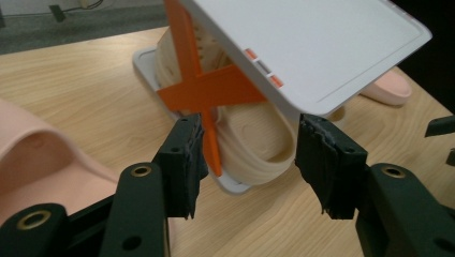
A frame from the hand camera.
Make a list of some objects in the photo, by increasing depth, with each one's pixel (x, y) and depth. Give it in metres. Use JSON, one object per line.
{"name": "orange and white rack", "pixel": [313, 57], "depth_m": 0.175}
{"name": "pink slipper", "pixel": [39, 164], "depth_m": 0.229}
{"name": "beige clog shoe", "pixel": [257, 144], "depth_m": 0.279}

